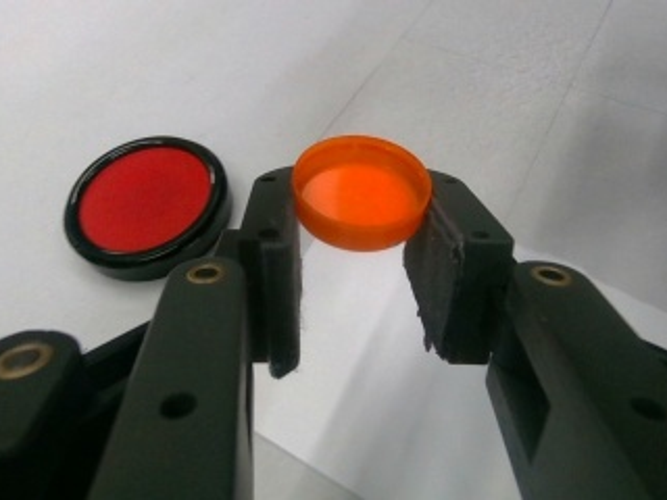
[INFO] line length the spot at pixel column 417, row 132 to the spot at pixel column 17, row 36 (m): 0.259
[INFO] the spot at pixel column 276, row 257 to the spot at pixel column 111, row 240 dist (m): 0.129
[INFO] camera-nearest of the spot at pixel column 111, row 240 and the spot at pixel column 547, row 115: spot at pixel column 111, row 240
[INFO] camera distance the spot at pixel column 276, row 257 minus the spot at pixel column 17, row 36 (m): -0.204
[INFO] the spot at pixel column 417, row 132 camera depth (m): 0.217
